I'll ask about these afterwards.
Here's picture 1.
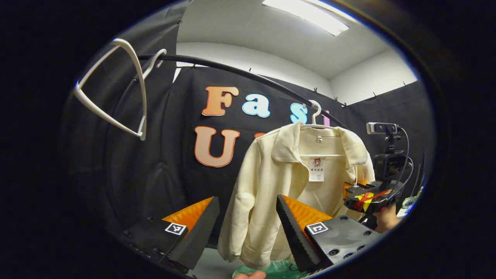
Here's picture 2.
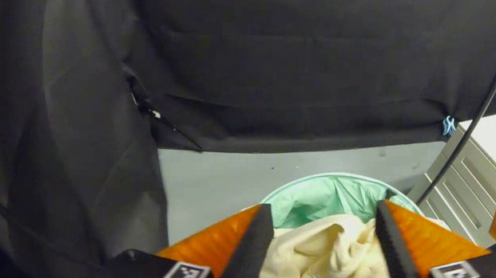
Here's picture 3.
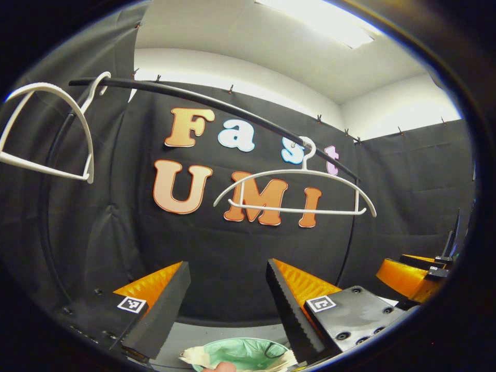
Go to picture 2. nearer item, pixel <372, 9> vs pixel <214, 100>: Pixel <372, 9>
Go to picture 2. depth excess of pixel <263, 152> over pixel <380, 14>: 59.1 cm
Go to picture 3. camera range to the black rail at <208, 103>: 25.4 cm
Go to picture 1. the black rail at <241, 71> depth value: 24.8 cm
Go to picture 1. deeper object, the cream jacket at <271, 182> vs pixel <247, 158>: Pixel <247, 158>
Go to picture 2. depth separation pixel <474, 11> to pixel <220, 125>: 57.1 cm
